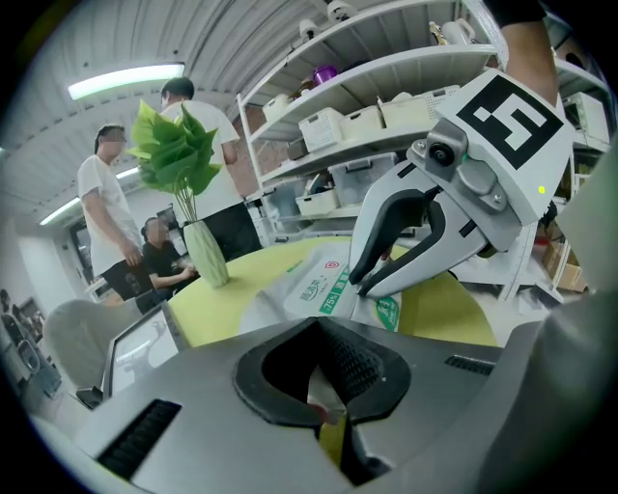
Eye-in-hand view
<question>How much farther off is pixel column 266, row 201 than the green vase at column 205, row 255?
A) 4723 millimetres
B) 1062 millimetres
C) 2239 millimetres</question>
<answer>B) 1062 millimetres</answer>
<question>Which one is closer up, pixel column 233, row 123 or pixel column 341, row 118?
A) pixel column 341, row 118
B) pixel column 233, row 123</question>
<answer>A) pixel column 341, row 118</answer>
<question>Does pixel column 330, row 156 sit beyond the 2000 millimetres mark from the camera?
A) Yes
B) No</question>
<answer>B) No</answer>
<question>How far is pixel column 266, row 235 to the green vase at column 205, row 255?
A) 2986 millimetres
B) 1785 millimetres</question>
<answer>B) 1785 millimetres</answer>
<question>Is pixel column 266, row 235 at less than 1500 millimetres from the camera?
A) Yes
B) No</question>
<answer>B) No</answer>
